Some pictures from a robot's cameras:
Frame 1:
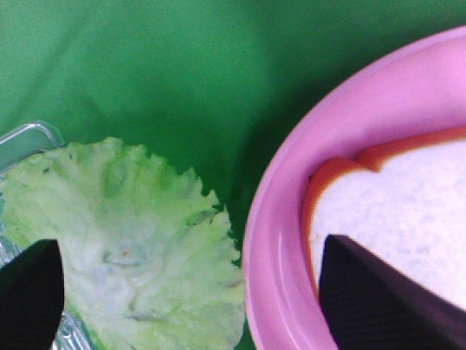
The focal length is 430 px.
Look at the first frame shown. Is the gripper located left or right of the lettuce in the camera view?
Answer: right
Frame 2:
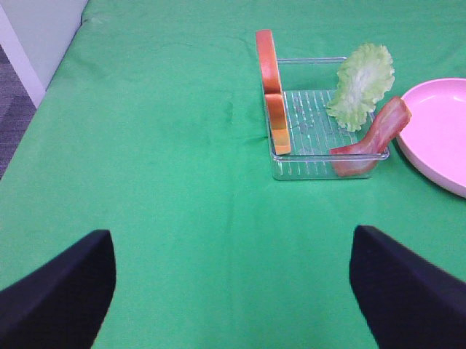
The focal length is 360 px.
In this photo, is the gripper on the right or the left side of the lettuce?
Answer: left
